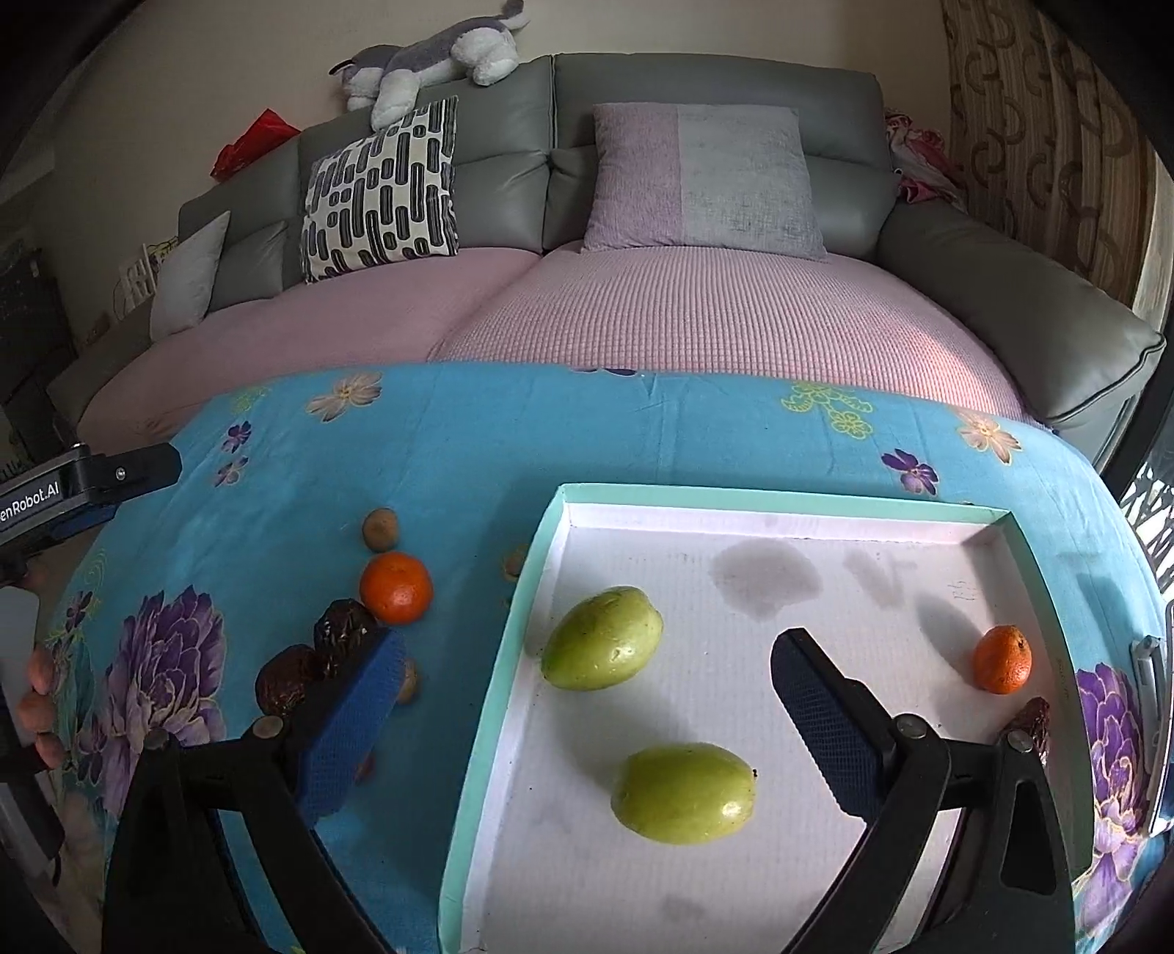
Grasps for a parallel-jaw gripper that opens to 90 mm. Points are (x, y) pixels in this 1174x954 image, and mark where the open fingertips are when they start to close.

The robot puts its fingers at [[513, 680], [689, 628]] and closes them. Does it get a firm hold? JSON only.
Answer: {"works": false, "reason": "blocked"}

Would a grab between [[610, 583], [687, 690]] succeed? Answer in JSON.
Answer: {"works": true}

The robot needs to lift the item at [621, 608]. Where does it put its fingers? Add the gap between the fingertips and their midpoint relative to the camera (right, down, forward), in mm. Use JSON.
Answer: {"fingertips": [[575, 591], [645, 728]], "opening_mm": 75, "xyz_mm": [10, 67, 191]}

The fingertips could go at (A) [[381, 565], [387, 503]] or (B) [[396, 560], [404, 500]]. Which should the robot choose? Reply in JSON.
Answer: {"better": "A", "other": "slips"}

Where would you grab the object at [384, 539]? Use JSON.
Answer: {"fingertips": [[355, 535], [414, 525]]}

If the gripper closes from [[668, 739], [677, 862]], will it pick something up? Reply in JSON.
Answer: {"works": true}

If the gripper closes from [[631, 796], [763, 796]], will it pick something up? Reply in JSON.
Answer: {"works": false, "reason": "finger_hits_object"}

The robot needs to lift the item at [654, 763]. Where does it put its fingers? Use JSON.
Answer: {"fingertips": [[675, 729], [682, 870]]}

